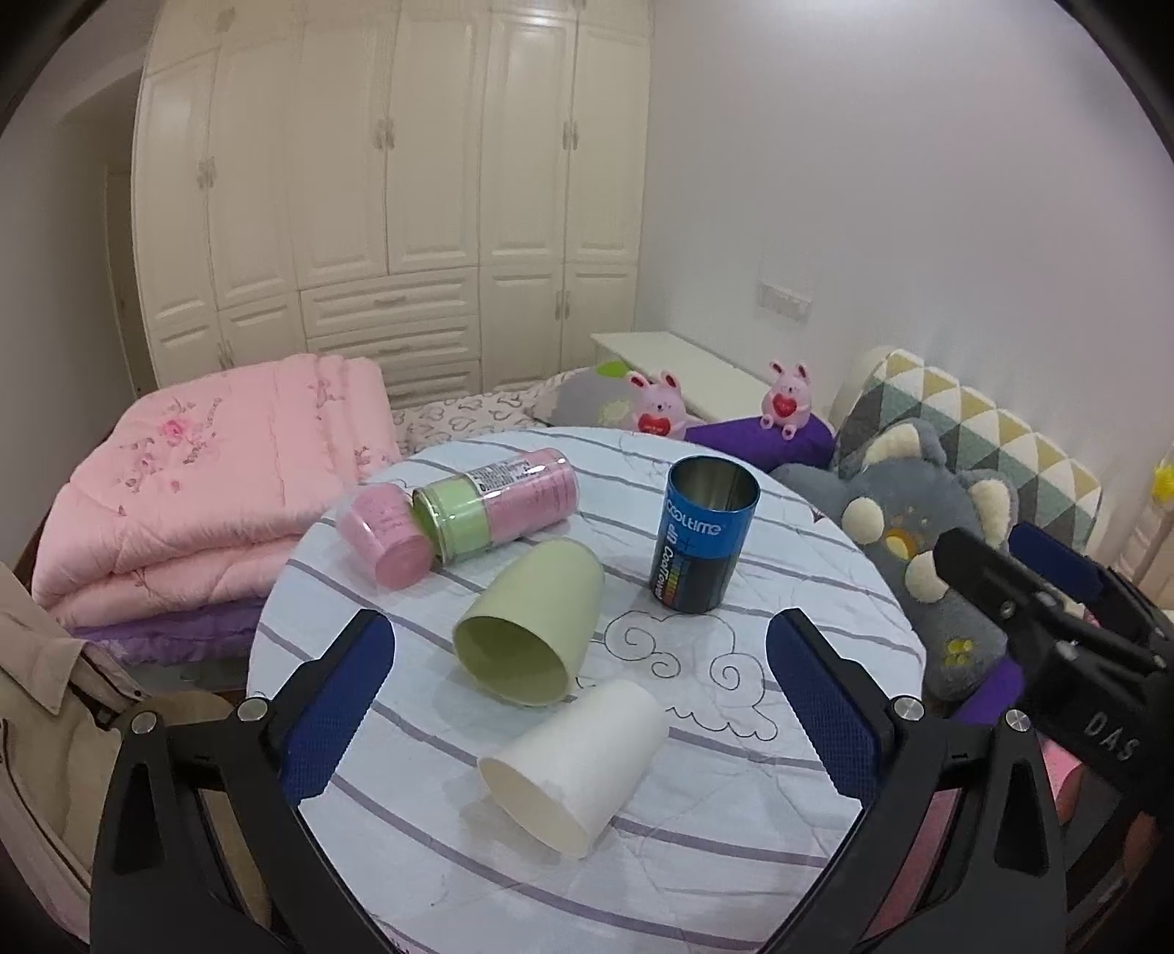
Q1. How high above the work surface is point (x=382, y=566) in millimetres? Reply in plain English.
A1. Measured up from the work surface, point (x=382, y=566) is at 30 mm.

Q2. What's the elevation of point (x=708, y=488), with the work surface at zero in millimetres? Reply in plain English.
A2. Measured up from the work surface, point (x=708, y=488) is at 84 mm.

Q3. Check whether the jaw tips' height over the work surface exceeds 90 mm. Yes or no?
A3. Yes

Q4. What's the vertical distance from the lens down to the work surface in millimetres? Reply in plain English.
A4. The camera is 267 mm above the work surface.

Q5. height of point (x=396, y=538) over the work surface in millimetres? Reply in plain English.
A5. Measured up from the work surface, point (x=396, y=538) is at 46 mm.

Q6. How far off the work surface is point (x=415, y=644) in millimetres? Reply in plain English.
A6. Relative to the work surface, the height of point (x=415, y=644) is 0 mm.

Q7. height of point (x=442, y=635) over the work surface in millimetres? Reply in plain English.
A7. Point (x=442, y=635) is 0 mm above the work surface.

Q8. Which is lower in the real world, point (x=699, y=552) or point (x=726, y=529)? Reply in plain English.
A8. Of point (x=699, y=552) and point (x=726, y=529), point (x=699, y=552) is lower.

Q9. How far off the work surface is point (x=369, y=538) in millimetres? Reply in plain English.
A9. Point (x=369, y=538) is 45 mm above the work surface.

